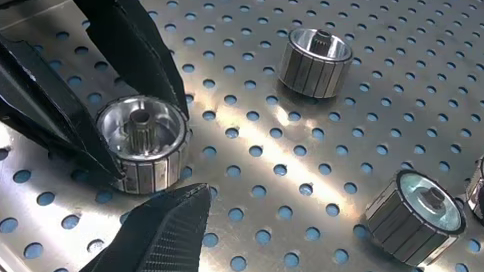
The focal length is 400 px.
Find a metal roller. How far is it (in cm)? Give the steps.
Pixel: (316, 61)
Opposite edges: (306, 95), (324, 31)
Size in pixels = √((324 − 306)² + (95 − 31)²) = 66 px
Physical size ≈ 3.7 cm
Depth = focal length × physical size / size in pixels = 400 × 3.7 / 66 = 22.4 cm
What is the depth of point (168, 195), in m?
0.088
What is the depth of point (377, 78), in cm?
25.4
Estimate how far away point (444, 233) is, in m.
0.157
